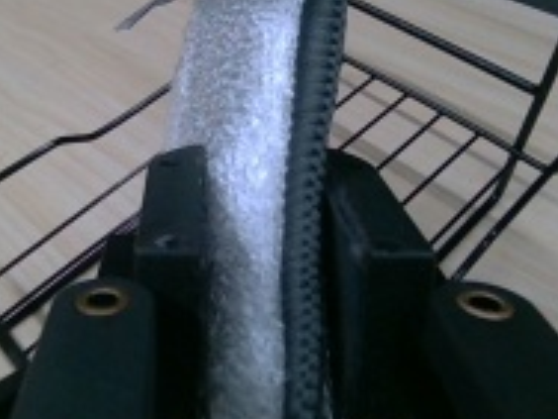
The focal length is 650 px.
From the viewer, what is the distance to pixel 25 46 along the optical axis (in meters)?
0.370

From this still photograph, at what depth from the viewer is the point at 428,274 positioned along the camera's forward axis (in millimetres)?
75

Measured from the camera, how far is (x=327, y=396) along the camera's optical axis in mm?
83

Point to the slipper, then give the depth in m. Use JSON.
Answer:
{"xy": [247, 19], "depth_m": 0.110}

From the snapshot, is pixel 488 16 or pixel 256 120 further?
pixel 488 16

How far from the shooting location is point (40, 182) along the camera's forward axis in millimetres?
306

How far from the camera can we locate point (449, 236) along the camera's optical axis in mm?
288

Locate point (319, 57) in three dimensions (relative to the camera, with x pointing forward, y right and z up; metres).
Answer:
(0.095, 0.006, 0.022)

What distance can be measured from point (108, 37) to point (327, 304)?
1.080 ft

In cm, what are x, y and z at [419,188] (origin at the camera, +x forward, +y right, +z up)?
(30.1, 6.2, 1.0)

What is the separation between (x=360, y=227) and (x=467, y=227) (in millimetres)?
219

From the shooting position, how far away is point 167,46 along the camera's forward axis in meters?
0.368

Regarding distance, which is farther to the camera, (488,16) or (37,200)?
(488,16)

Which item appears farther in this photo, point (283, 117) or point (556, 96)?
point (556, 96)

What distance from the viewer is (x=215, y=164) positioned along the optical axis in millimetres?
97

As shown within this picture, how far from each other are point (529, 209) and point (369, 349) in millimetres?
239

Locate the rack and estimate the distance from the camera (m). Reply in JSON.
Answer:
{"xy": [54, 242], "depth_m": 0.285}

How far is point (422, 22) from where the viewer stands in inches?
14.85
